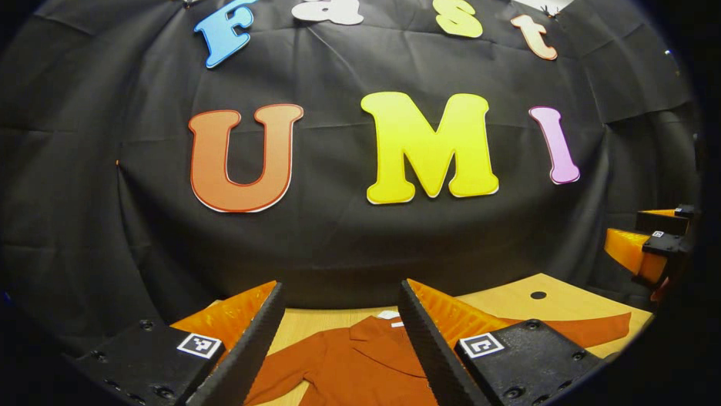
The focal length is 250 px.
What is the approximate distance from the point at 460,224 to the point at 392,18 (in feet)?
2.292

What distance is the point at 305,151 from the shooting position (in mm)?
534

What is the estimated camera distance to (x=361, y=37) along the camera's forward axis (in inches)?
21.02

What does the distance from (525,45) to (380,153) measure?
0.697 m

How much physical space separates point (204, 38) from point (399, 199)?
0.836 meters

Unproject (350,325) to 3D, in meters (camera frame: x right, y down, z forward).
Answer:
(-0.020, 0.328, 0.515)

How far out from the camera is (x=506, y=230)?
0.551 m

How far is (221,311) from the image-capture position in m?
0.094

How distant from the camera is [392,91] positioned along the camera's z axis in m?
0.540

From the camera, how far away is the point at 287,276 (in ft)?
1.815

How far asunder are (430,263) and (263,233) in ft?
1.307

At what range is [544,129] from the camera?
509 millimetres

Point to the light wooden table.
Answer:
(511,302)

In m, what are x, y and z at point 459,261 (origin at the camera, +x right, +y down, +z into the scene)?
(0.245, 0.168, 0.562)

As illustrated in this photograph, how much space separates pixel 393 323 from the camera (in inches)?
19.99

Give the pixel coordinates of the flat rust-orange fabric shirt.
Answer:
(363, 385)
